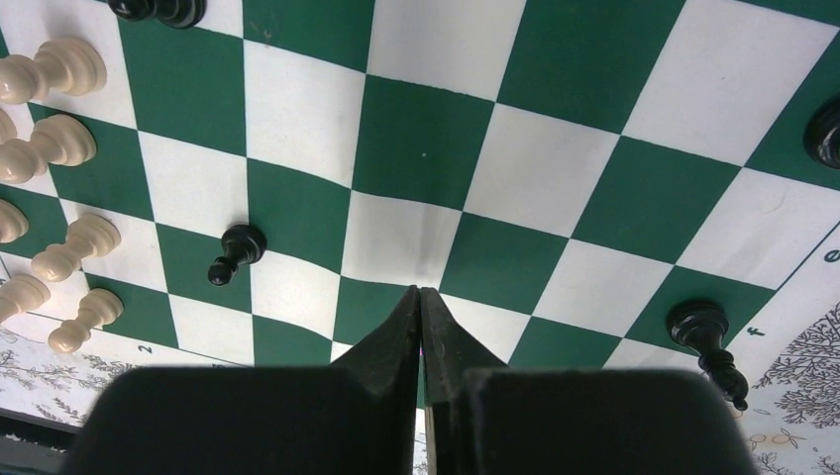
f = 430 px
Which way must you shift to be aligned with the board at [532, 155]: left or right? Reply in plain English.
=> right
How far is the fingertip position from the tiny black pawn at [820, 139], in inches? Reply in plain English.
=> My estimate: 4.7 inches.
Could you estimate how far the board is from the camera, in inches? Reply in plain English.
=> That's 5.0 inches.
